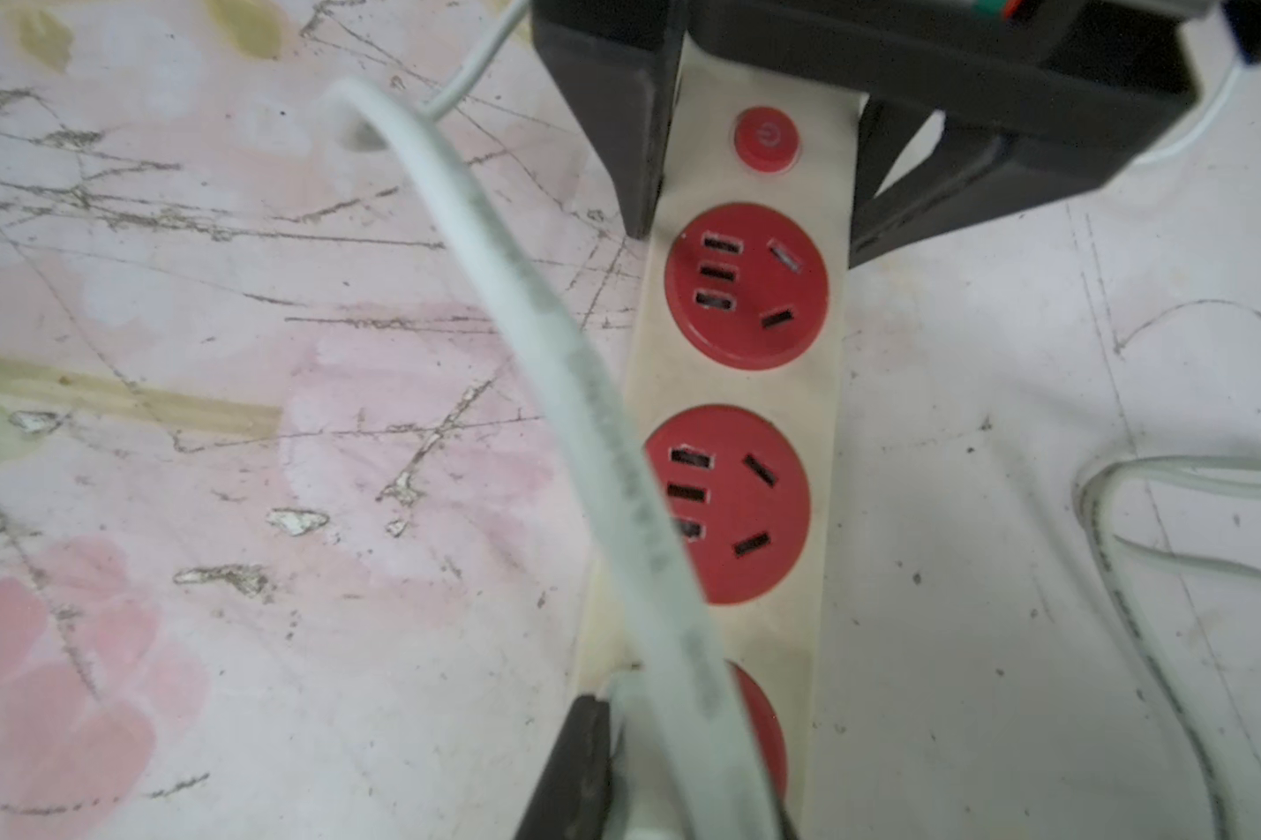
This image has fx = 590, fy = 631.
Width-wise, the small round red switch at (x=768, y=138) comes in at 1.5 cm.
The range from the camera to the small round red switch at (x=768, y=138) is 13.8 cm.
